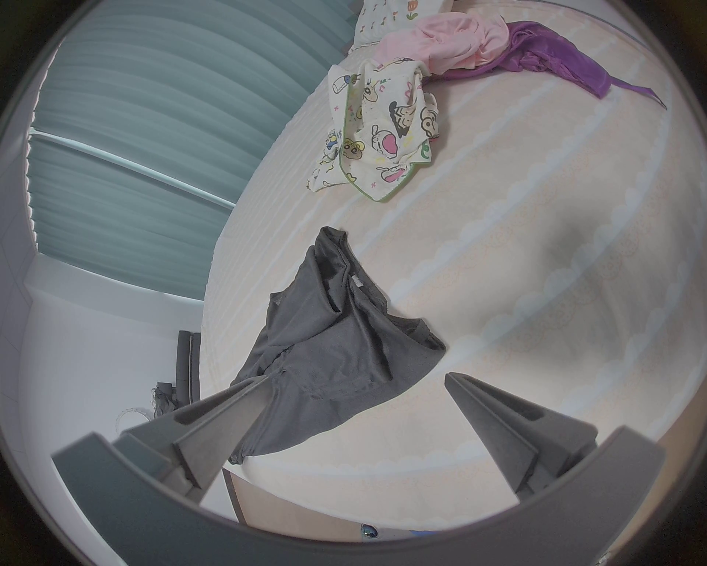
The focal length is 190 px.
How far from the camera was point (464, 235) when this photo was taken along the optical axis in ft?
0.499

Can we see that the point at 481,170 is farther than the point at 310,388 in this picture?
No

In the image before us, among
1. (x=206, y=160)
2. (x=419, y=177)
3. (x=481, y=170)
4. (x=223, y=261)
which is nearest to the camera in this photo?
(x=481, y=170)

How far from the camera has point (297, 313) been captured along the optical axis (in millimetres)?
255

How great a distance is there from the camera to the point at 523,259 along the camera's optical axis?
11.5cm

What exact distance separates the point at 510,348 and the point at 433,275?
0.285ft

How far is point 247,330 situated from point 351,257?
1.168 ft

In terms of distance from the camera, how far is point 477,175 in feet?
0.493

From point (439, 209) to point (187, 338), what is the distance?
271.5 centimetres

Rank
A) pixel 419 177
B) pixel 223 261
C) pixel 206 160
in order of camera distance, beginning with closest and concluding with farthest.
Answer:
pixel 419 177 → pixel 223 261 → pixel 206 160

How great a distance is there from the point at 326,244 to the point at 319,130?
17.54 inches

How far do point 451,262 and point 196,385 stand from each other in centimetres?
261.8

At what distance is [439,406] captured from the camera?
0.132 m

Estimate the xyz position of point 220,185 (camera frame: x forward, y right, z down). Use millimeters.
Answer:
(1249, -1072, -797)

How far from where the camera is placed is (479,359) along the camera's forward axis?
12.2 centimetres

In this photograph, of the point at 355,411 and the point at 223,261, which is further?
the point at 223,261

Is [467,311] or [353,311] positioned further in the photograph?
[353,311]

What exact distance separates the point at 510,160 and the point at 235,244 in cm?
92.6

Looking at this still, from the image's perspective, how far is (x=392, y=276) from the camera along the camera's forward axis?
7.65 inches

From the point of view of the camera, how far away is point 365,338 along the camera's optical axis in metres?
0.181

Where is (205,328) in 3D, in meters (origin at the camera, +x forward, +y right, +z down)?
(0.901, -0.837, 0.251)

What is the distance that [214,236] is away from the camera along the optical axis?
62.55 inches

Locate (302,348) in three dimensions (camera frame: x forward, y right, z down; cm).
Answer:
(24.3, -6.7, 8.6)
